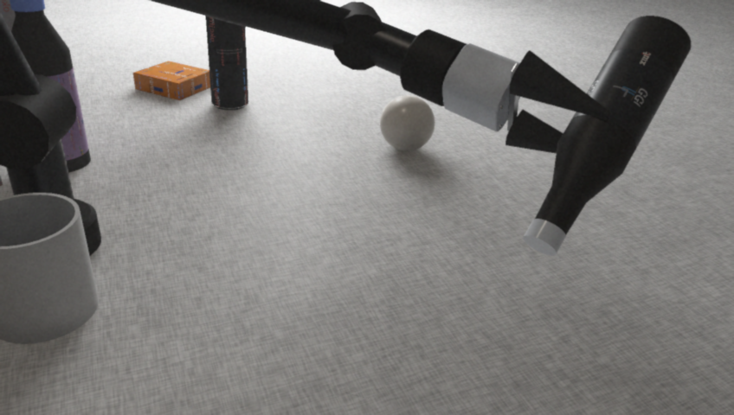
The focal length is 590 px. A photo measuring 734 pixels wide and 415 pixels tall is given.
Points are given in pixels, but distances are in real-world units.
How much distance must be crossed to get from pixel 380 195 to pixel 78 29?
0.843 metres

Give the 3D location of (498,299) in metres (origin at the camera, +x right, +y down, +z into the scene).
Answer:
(0.113, 0.079, 0.505)

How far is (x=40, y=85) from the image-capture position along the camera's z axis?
0.464 m

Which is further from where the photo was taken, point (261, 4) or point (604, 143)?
point (261, 4)

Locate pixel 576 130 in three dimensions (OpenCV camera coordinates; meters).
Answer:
(0.178, -0.066, 0.497)

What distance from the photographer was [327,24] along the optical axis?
56.1 centimetres

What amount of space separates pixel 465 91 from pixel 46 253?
0.362 m

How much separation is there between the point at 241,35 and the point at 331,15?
27.6 centimetres

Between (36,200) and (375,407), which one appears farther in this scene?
(36,200)

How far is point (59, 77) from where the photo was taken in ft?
1.983

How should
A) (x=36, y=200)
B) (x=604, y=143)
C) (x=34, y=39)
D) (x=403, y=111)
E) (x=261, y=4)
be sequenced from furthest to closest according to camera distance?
(x=403, y=111) → (x=34, y=39) → (x=261, y=4) → (x=604, y=143) → (x=36, y=200)

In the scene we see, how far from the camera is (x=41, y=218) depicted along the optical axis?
1.497 ft

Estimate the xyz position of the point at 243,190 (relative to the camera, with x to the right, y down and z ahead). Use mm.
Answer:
(-135, -18, 641)

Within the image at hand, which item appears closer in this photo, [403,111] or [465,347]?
[465,347]

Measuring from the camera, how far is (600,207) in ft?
2.161

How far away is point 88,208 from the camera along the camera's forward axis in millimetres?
524

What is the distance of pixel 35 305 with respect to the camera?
412mm

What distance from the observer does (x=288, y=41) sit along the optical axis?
1.177 meters

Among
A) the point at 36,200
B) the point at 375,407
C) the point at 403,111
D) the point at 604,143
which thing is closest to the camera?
the point at 375,407

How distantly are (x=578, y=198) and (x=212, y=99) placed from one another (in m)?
0.552

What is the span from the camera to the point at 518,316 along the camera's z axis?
488 millimetres

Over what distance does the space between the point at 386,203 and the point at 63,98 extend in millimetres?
323

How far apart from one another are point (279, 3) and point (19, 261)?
0.300 m
